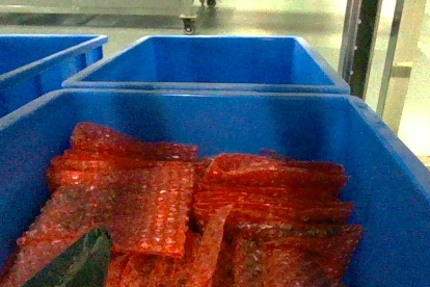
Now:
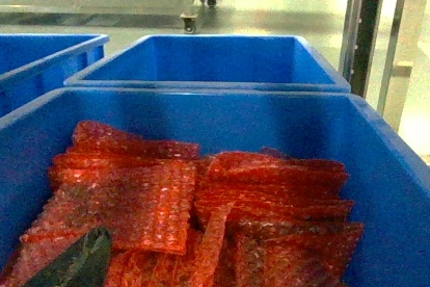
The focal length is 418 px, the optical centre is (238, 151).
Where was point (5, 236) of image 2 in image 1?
[2, 239]
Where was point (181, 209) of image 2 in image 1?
[179, 211]
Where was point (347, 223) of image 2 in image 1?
[346, 225]
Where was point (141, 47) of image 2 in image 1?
[140, 48]
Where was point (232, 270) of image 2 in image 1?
[230, 273]
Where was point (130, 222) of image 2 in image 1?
[128, 224]
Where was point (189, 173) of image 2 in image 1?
[187, 175]
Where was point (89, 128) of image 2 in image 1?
[87, 130]
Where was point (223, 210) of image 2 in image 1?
[222, 212]
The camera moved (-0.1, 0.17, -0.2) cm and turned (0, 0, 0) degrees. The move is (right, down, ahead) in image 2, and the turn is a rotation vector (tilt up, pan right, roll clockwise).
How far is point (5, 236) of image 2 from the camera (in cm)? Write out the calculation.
Match in image 1: (2, 239)
Lens distortion: small
Corrected for the turn = (2, 239) rotated by (0, 0, 0) degrees = (2, 239)
Disparity in x = 2 - 5 = -3 px, too small to triangulate
Estimated depth: about 35.3 cm
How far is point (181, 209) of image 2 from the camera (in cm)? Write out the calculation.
Match in image 1: (179, 211)
Lens distortion: small
Corrected for the turn = (179, 211) rotated by (0, 0, 0) degrees = (179, 211)
Disparity in x = 179 - 181 = -2 px, too small to triangulate
Estimated depth: about 36.5 cm
